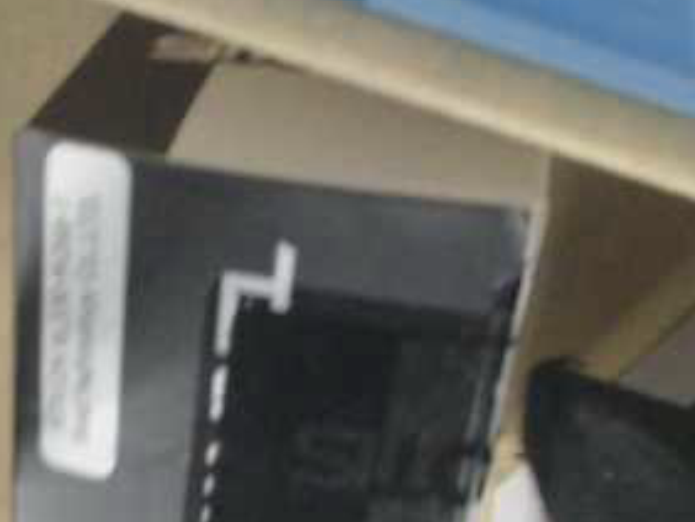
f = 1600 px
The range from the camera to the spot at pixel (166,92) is 15.6 cm.
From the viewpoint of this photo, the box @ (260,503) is 15.6 cm away.
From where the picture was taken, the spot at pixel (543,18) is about 13.0 cm away.
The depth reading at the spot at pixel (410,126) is 15.4 cm.
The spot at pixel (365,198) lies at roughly 14.1 cm from the camera.
